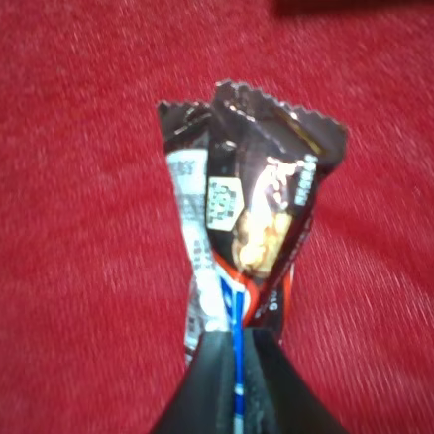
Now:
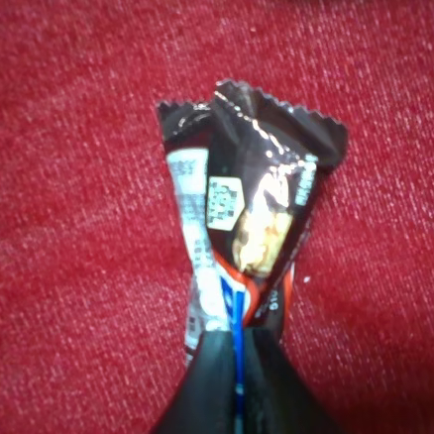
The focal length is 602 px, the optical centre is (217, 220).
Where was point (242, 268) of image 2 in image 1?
moved
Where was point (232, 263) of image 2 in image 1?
moved
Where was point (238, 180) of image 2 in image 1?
moved
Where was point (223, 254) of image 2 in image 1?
moved
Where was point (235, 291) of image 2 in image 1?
moved
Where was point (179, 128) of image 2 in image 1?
moved
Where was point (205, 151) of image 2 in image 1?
moved
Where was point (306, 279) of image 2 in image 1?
hidden
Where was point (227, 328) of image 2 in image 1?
moved
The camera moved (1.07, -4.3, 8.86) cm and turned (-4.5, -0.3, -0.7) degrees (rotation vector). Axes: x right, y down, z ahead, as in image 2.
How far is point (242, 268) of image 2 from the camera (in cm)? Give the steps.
Match in image 1: it moved, so can't triangulate
Depth by eye ≈ 11.5 cm
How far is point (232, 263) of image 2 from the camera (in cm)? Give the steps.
Match in image 1: it moved, so can't triangulate
Depth by eye ≈ 11.6 cm
